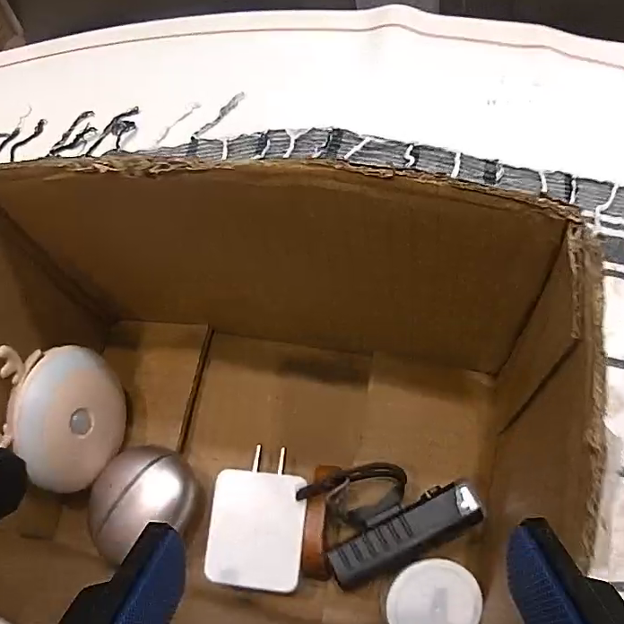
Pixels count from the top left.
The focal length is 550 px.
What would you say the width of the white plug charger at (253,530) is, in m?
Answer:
around 0.044 m
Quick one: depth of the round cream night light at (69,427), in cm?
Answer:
around 22.9 cm
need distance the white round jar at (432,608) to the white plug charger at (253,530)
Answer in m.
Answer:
around 0.089 m
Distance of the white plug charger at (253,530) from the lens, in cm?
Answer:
around 24.5 cm
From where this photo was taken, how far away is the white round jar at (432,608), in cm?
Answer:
around 20.7 cm
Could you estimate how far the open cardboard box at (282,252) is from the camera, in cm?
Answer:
around 20.3 cm
